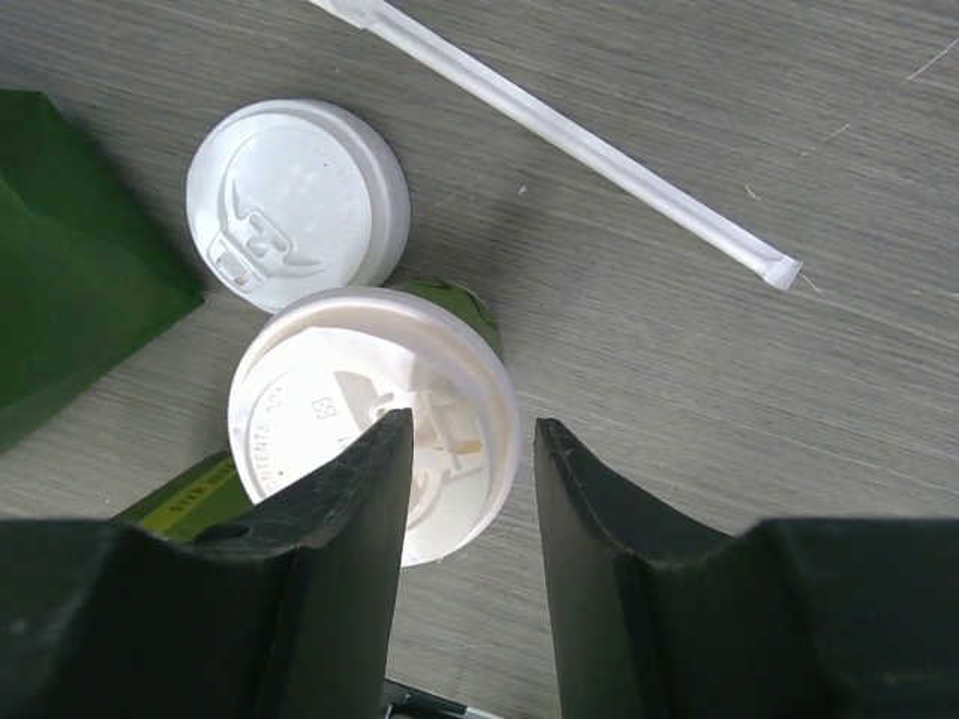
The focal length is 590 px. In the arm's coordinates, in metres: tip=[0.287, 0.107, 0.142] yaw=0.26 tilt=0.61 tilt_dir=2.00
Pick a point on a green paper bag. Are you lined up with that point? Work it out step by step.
Green paper bag: at (92, 280)
Going straight down, the gripper lands at: (477, 410)
Gap right in the image ≈ -0.155 m
Gap up in the image ≈ 0.026 m
Image right, in the arm's axes = (cos(yaw), sin(yaw)) = (cos(0.26), sin(0.26)) = (0.966, 0.257)
Image up, in the arm's axes = (-sin(yaw), cos(yaw)) = (-0.257, 0.966)
Move = gap right × image right + gap up × image up = -0.155 × (0.966, 0.257) + 0.026 × (-0.257, 0.966) = (-0.156, -0.015) m
Goal = tip + move = (0.287, 0.107) + (-0.156, -0.015) = (0.131, 0.092) m
Length of the move = √((-0.156)² + (-0.015)²) = 0.157 m
Lined up (within 0.02 m)? 0.157 ≥ 0.02, so no
